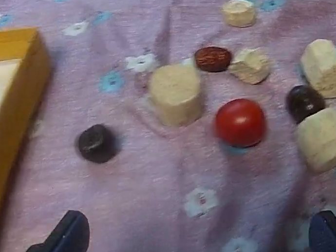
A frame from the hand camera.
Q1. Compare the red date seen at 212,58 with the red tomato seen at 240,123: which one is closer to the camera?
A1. The red tomato.

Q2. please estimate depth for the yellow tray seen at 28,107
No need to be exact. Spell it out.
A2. Eight inches.

